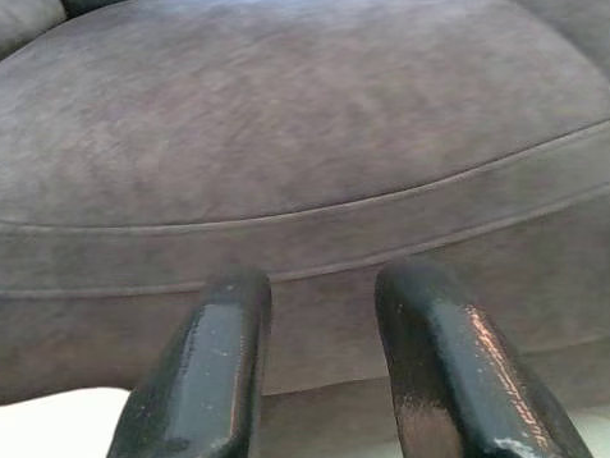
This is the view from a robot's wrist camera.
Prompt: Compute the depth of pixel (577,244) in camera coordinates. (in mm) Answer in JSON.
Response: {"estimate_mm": 345}

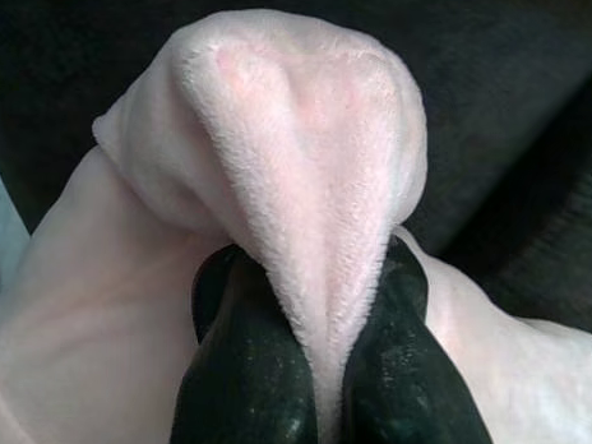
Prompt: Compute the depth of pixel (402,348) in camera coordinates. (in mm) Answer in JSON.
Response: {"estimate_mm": 61}

